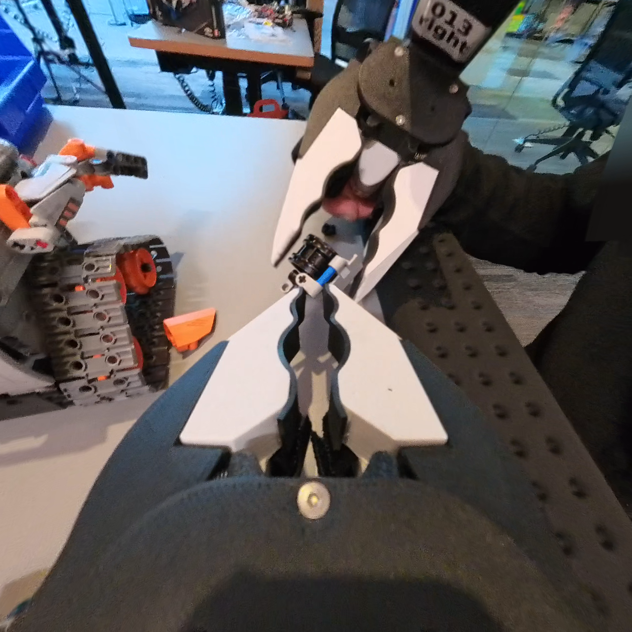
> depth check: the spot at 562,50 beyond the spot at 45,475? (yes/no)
yes
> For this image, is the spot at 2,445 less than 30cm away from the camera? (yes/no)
yes
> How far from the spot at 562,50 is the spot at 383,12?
391.7cm
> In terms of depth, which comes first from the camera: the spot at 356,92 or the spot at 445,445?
the spot at 445,445
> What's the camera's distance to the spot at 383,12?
157.0cm
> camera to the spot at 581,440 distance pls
16.5cm
